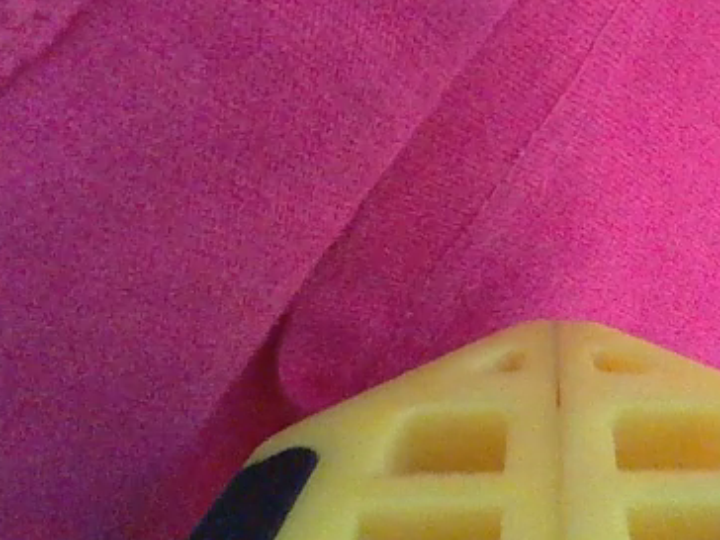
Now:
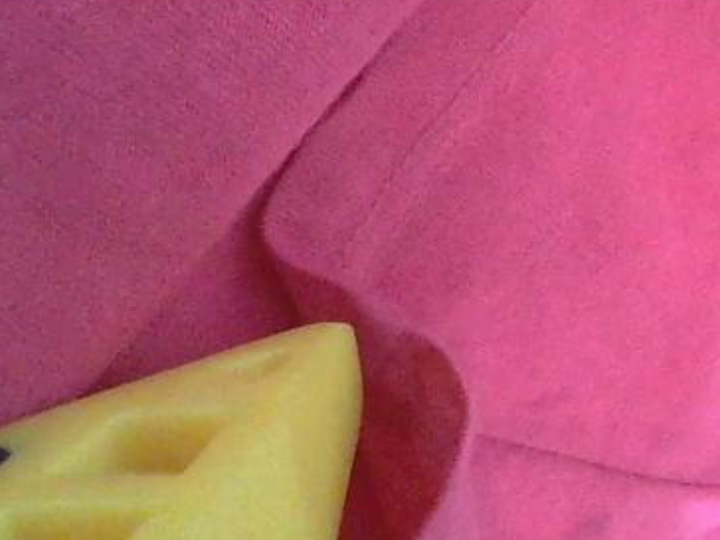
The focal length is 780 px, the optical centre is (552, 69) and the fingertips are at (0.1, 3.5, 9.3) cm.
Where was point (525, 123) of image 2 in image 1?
[567, 221]
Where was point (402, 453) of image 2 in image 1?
out of view
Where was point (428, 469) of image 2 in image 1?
out of view
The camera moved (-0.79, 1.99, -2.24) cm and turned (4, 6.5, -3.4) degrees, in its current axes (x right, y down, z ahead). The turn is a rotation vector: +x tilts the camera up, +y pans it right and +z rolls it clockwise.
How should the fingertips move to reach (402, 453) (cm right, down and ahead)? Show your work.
In image 1: out of view, so can't triangulate
Depth by eye ~ 9.7 cm
Right of the camera = (x - centre x) * depth / focal length = (402 - 552) * 9.7 / 780 = -1.9 cm
Down from the camera = (y - centre y) * depth / focal length = (453 - 69) * 9.7 / 780 = 4.8 cm
Offset = (right, down, depth) - fingertips = (-1.9, 4.8, 9.7) - (0.1, 3.5, 9.3) = (-2.0, 1.3, 0.4) cm
Between the fingers? maybe
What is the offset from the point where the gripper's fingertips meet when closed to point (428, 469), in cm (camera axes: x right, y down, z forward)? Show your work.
In image 1: out of view, so can't triangulate
Depth by eye ~ 9.8 cm
Right of the camera = (x - centre x) * depth / focal length = (428 - 552) * 9.8 / 780 = -1.6 cm
Down from the camera = (y - centre y) * depth / focal length = (469 - 69) * 9.8 / 780 = 5.0 cm
Offset = (right, down, depth) - fingertips = (-1.6, 5.0, 9.8) - (0.1, 3.5, 9.3) = (-1.7, 1.5, 0.5) cm
Between the fingers? maybe
